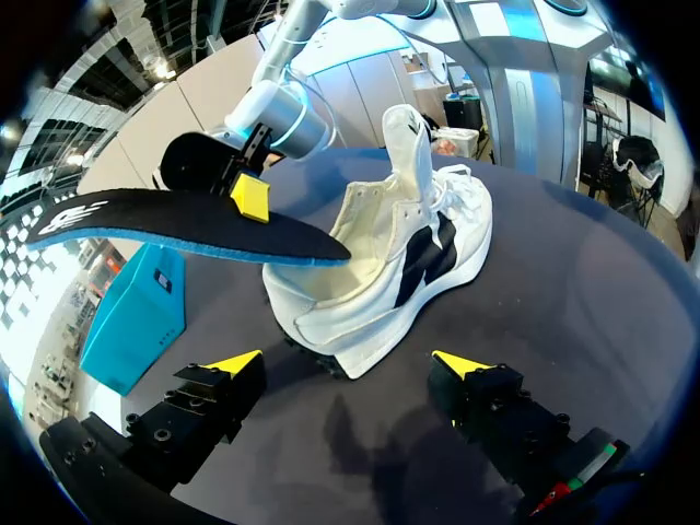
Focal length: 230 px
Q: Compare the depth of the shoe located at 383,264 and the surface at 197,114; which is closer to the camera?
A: the shoe located at 383,264
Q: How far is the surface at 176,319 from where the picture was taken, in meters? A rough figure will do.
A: 0.34 m
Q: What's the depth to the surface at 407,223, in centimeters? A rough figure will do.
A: 16 cm
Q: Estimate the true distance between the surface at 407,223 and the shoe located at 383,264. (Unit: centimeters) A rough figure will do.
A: 4 cm
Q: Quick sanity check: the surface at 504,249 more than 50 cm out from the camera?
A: no
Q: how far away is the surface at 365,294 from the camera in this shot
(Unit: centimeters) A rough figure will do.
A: 16 cm
